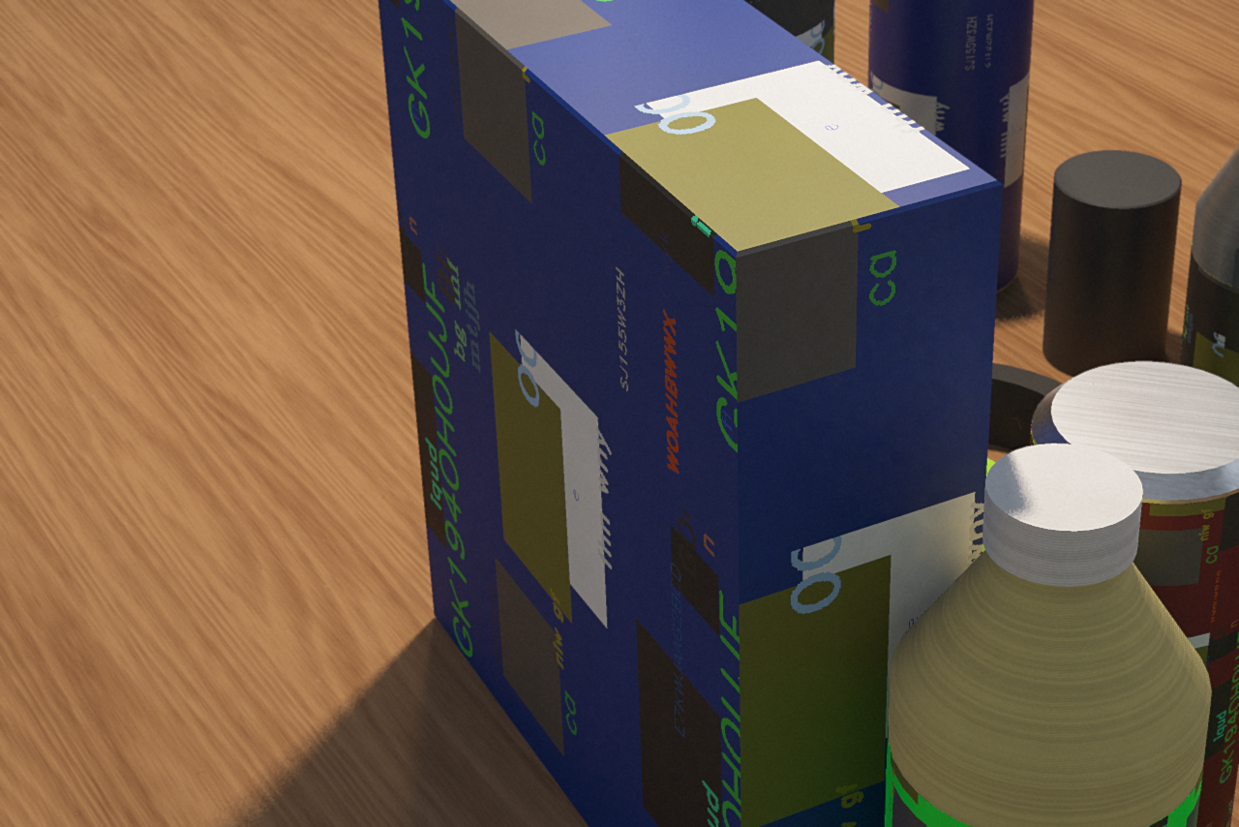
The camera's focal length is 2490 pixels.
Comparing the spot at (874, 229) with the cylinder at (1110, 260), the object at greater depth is the cylinder at (1110, 260).
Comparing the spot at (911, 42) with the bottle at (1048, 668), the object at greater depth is the spot at (911, 42).
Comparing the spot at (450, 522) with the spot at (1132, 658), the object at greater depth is the spot at (450, 522).
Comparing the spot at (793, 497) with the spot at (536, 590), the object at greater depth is the spot at (536, 590).
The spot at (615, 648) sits 58 cm from the camera.
